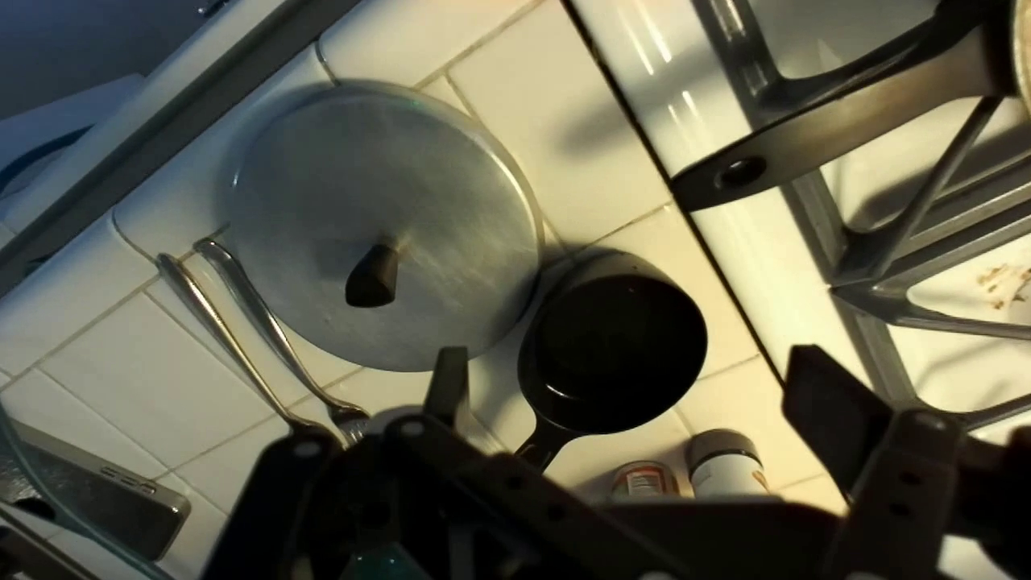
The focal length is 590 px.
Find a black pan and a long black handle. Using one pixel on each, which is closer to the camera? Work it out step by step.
Black pan: pixel (617, 339), depth ≈ 30.4 cm
Long black handle: pixel (370, 288), depth ≈ 26.0 cm
Compare the depths: 26.0 < 30.4
Closer: long black handle
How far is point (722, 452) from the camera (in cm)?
36.0
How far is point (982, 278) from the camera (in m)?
0.346
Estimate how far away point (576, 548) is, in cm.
7.6
